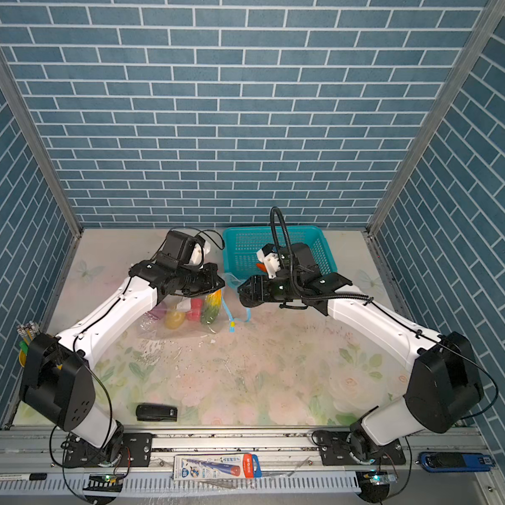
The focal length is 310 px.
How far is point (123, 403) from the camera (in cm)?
82.5
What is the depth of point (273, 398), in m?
0.836
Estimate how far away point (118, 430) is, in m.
0.664
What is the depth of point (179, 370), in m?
0.879
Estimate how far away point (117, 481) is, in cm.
72.0
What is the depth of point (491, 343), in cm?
74.5
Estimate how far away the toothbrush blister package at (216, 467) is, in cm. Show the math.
Edge pixels: (172, 467), (261, 467)
True size ~ 21.0 cm
Size in the image = 261 - 172 = 89 px
Depth = focal length * true size / size in the image = 310 * 21.0 / 89 = 73.1 cm
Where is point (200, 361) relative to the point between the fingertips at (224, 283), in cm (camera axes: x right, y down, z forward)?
-6.7, 22.9, 7.9
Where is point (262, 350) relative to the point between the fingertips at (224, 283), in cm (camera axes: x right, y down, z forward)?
11.8, 20.6, 10.8
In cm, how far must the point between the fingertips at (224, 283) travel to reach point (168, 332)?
26.2
